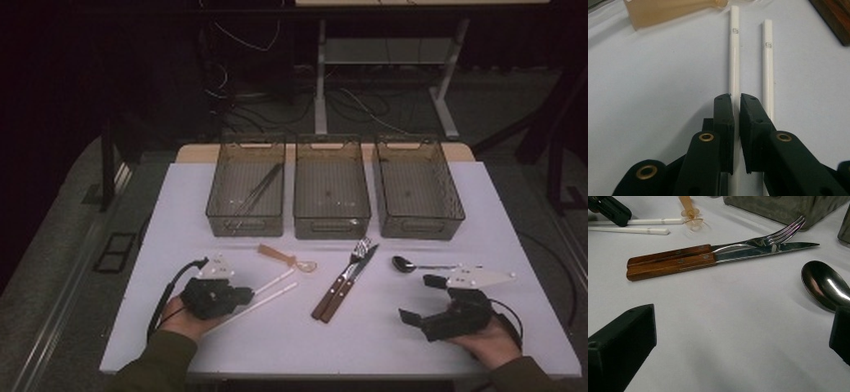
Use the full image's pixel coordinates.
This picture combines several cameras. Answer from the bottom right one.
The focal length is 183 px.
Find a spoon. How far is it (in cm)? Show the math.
Position in the image: (826, 285)
Edge pixels: (815, 300), (841, 278)
Span in pixels = √((841 − 815)² + (300 − 278)²) = 34 px
True span ≈ 2.7 cm
Depth = focal length × true span / span in pixels = 183 × 2.7 / 34 = 14.5 cm
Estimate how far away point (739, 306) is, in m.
0.15
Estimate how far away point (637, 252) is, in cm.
23.7
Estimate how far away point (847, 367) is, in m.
0.11
